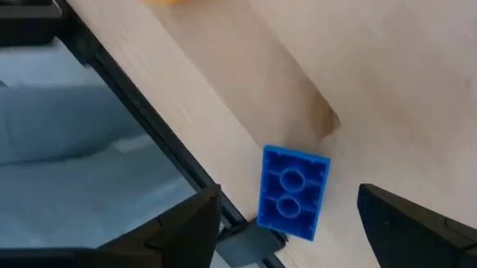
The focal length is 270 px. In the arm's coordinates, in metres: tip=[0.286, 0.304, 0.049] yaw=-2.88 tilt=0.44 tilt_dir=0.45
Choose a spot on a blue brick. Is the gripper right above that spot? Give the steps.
Blue brick: pixel (294, 174)
Spot straight below the gripper: (303, 173)
Error right in the image ≈ -0.005 m
Error up in the image ≈ -0.004 m
Image right, in the arm's axes = (cos(yaw), sin(yaw)) = (cos(-2.88), sin(-2.88)) = (-0.966, -0.259)
Image up, in the arm's axes = (-sin(yaw), cos(yaw)) = (0.259, -0.966)
Move = error right · image right + error up · image up = -0.005 · (-0.966, -0.259) + (-0.004) · (0.259, -0.966) = (0.004, 0.005) m
New position = tip + move = (0.286, 0.304) + (0.004, 0.005) = (0.290, 0.309) m
Distance to move = √(0.004² + 0.005²) = 0.006 m
Lined up (within 0.02 m)? 0.006 < 0.02, so yes
